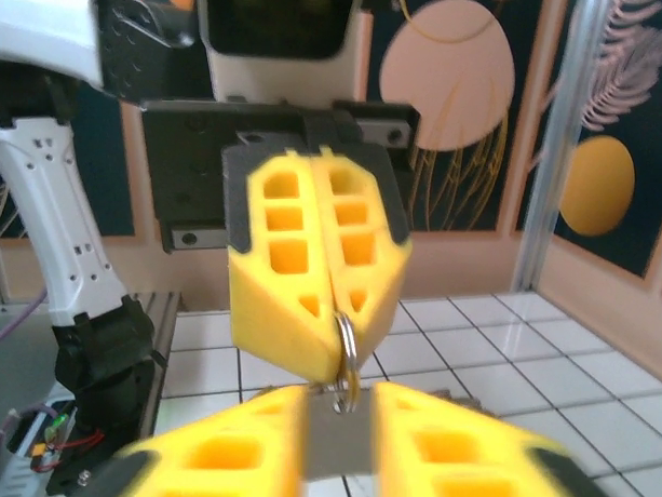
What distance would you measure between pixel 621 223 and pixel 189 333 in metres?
0.74

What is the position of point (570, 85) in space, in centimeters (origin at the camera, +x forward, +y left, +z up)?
(78.4, -44.4, 30.1)

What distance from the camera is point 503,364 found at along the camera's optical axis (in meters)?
0.64

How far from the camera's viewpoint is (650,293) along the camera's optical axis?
677mm

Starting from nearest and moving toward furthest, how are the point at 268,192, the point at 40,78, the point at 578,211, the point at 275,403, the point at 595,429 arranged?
the point at 275,403 < the point at 268,192 < the point at 40,78 < the point at 595,429 < the point at 578,211

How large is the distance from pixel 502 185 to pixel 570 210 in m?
0.14

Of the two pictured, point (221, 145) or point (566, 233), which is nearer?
point (221, 145)

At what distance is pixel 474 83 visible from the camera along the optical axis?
0.77 metres

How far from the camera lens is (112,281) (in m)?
0.44

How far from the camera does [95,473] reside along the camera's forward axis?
0.42 metres

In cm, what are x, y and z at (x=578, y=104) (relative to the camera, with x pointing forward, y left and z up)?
(79.0, -46.2, 26.9)

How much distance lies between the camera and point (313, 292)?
0.11m

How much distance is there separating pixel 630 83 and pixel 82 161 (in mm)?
903

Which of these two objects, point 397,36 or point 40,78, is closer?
point 40,78

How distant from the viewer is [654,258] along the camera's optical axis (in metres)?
0.67

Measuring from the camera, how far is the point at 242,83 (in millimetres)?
150

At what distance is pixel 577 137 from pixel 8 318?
1.04 meters

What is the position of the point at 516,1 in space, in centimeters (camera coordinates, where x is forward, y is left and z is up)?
(73.0, -32.1, 42.6)

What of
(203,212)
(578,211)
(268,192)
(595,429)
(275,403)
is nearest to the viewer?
(275,403)

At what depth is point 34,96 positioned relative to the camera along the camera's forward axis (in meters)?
0.37

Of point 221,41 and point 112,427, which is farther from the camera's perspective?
point 112,427

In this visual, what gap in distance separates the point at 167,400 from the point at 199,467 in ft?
1.71
